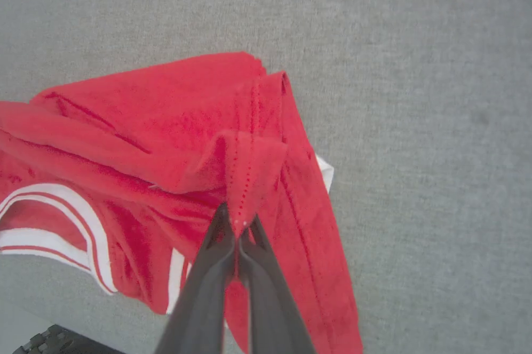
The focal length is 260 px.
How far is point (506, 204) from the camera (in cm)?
12.7
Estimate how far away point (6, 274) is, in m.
0.237
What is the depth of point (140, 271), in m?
0.176
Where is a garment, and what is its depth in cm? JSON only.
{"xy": [183, 117], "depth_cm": 15.9}
